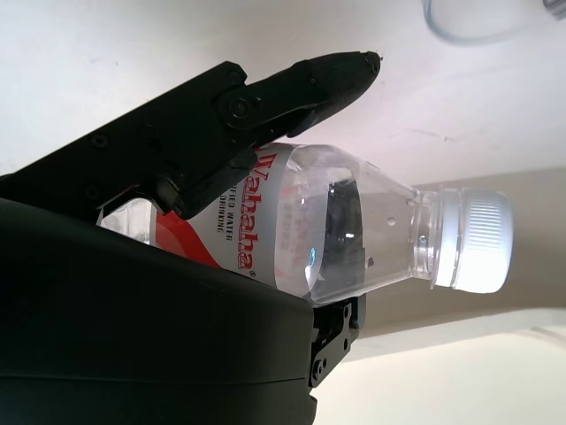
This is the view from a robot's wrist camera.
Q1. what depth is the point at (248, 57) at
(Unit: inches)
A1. 9.8 inches

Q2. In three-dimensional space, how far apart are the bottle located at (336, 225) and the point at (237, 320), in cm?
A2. 4.3 centimeters

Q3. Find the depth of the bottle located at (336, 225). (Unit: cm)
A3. 10.1 centimeters

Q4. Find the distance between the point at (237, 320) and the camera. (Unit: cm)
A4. 7.0 centimeters

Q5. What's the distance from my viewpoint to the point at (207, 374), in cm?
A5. 6.5 centimeters

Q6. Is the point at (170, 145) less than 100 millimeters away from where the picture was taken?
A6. yes

